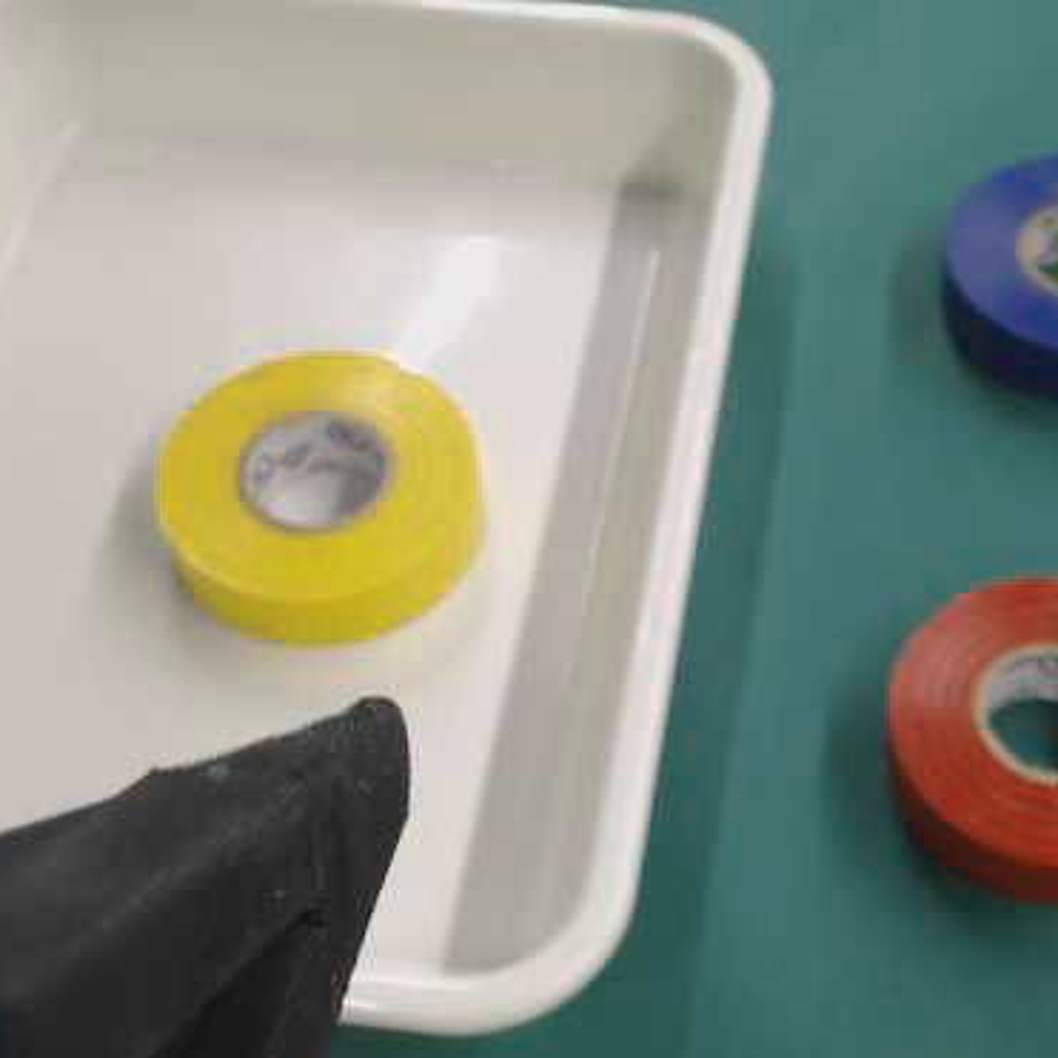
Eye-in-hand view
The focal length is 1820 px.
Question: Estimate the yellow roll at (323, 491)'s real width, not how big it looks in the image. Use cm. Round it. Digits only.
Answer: 7

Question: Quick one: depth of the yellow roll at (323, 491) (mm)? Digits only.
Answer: 439

